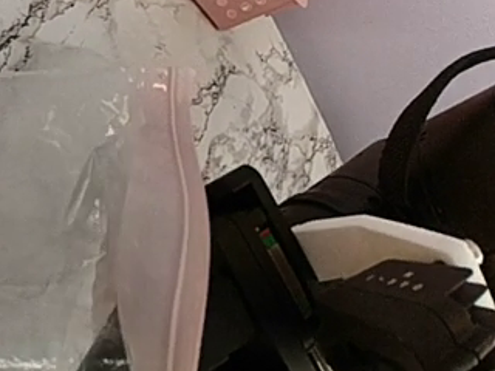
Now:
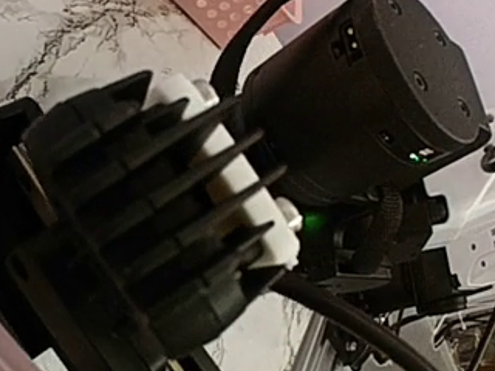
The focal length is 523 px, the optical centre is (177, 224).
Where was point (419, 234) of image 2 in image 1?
moved
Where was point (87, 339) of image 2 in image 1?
moved
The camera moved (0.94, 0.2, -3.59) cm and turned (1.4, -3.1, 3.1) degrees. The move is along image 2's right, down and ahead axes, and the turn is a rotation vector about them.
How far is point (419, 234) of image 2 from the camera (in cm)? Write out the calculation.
Same point in image 1: it moved, so can't triangulate
Depth ≈ 22.3 cm
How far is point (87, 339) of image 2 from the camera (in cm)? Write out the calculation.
Same point in image 1: it moved, so can't triangulate
Depth ≈ 12.4 cm
